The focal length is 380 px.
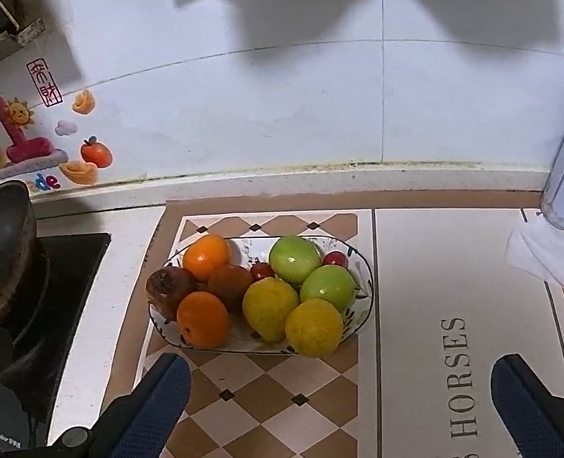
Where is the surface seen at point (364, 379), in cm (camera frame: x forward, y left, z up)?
(37.5, -8.5, -16.0)

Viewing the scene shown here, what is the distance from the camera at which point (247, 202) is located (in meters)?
0.581

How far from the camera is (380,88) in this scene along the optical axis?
430mm

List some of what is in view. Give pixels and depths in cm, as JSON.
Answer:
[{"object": "oval patterned plate", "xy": [364, 291], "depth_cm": 42.0}, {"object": "dark brown fruit", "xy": [169, 285], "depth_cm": 41.9}]

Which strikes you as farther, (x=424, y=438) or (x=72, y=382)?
(x=72, y=382)

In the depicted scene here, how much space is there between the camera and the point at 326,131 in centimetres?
49.1

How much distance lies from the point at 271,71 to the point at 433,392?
40.8cm

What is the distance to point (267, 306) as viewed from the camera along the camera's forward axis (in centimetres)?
38.5

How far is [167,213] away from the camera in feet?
1.974

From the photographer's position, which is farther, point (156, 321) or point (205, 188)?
point (205, 188)

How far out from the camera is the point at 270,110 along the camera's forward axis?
47.6 centimetres

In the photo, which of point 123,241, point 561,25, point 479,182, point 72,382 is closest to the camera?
point 561,25

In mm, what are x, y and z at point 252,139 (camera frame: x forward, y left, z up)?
(516, 43, 124)

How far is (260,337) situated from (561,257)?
397mm

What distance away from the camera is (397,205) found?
1.721 feet

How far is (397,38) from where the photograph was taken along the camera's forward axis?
0.373 m

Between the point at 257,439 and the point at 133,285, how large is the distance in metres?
0.288

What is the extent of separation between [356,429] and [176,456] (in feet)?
0.658
